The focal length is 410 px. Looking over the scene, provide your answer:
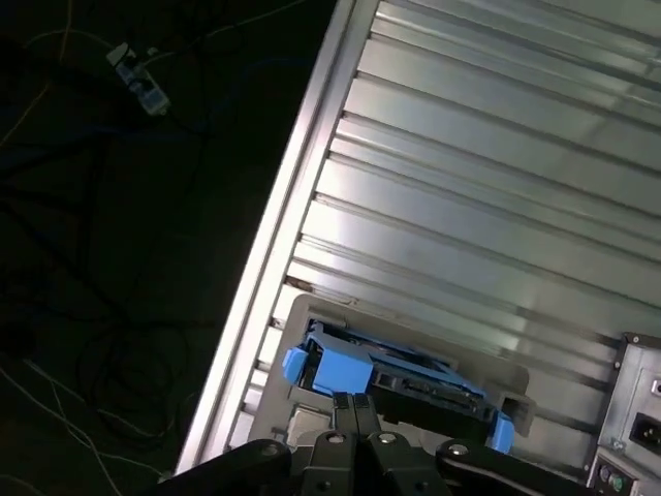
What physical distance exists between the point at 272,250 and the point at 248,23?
1.130 metres

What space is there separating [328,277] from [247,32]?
3.740ft

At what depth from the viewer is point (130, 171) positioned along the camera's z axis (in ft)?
3.982

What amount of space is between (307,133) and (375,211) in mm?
94

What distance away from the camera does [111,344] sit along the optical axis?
119.9cm

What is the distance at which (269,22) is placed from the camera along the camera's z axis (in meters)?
1.239

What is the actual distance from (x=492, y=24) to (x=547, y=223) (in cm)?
19.4

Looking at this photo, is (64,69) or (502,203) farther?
(64,69)

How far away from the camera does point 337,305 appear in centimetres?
36.3

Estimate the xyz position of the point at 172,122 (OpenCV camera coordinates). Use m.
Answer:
(-0.474, -0.394, 1.221)

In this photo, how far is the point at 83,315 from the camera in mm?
1201

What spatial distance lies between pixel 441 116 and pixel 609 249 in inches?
7.70

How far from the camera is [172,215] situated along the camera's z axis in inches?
47.67

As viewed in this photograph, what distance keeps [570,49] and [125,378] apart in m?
1.294

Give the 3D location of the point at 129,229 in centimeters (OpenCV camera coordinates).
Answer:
(-59.7, -7.0, 120.7)

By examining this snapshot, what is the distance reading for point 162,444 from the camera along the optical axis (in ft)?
3.896

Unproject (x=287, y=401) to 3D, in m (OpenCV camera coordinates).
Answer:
(-0.037, 0.126, 0.348)

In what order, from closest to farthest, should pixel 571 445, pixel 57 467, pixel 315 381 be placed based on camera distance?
pixel 315 381
pixel 571 445
pixel 57 467

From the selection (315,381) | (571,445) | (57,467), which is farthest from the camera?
(57,467)

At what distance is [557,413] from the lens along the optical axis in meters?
0.361

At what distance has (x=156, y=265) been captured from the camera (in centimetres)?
120.4

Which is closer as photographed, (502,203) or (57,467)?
(502,203)

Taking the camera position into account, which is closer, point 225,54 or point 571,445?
point 571,445
